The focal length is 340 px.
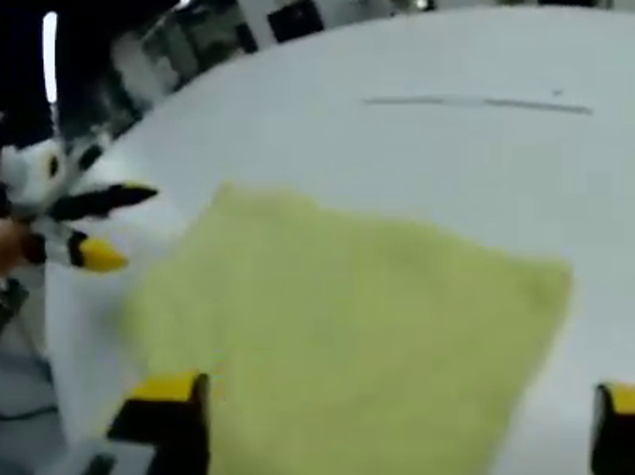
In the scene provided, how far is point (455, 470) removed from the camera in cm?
11.7

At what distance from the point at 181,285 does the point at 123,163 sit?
33.01 inches

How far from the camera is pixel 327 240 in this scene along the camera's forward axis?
26.2cm

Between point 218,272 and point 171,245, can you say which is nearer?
point 218,272

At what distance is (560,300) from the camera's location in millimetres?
148

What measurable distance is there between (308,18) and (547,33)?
93.37 inches

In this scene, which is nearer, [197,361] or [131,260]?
[197,361]

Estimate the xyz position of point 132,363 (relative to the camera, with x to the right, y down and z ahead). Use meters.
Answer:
(-0.178, 0.114, 0.268)

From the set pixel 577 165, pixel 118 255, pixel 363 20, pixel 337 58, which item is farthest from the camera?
pixel 363 20

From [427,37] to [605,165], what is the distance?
54.7 centimetres

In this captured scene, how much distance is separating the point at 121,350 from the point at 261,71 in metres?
0.89

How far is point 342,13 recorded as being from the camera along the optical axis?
8.045 ft

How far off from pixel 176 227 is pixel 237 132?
0.24 m

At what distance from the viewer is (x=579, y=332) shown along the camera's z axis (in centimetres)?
13.2

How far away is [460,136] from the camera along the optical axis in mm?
296

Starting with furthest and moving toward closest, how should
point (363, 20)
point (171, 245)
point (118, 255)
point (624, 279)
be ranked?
point (363, 20) → point (171, 245) → point (118, 255) → point (624, 279)

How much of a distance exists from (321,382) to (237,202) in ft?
0.80

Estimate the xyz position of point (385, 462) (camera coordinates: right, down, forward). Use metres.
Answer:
(0.027, 0.109, 0.135)

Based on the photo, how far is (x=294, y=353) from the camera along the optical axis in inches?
8.00

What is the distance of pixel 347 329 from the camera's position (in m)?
0.20

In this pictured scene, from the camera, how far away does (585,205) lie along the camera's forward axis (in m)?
0.18

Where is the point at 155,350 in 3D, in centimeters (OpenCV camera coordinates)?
(-14.8, 9.8, 26.5)

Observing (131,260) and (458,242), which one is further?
(131,260)
